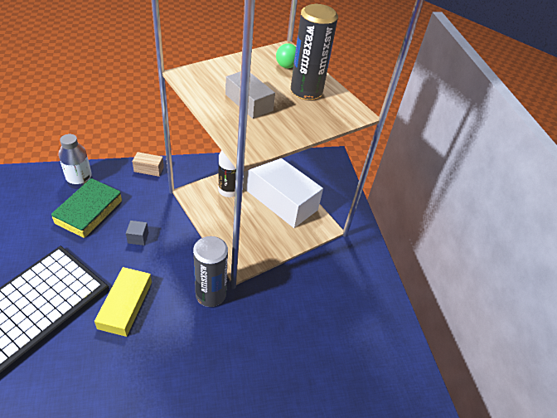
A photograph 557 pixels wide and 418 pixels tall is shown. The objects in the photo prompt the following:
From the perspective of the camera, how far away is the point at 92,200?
0.916 metres

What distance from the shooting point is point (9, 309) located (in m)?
0.759

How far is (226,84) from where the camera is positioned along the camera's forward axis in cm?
73.7

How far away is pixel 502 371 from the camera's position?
0.811 m

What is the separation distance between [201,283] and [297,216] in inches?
9.82

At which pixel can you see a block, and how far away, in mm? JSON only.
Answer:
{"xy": [257, 94], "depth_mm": 704}

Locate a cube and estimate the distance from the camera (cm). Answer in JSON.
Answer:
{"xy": [137, 232], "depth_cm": 87.0}

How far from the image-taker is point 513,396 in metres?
0.789

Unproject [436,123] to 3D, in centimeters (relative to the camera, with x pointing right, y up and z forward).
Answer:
(30.9, 16.9, 95.5)

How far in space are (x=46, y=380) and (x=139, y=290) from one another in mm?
187

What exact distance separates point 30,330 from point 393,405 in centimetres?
57.2

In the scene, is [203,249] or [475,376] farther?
[475,376]

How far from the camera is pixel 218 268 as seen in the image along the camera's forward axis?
737mm

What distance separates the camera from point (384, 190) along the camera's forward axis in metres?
1.217

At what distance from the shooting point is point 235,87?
0.719 metres

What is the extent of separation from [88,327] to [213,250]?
0.247 meters

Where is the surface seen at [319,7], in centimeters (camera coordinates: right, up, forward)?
(5.8, 28.7, 68.9)
